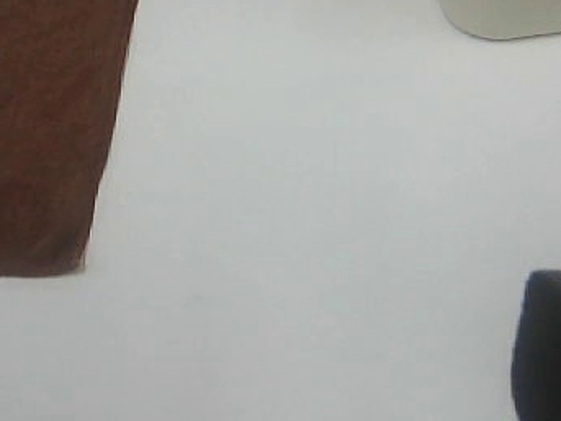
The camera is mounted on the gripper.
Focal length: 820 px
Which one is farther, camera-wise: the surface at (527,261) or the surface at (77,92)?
The surface at (77,92).

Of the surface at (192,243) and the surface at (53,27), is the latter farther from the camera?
Yes.

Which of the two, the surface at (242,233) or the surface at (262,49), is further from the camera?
The surface at (262,49).

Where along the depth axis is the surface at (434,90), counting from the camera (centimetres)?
46.7cm.

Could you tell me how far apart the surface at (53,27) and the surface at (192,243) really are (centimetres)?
18.4cm.

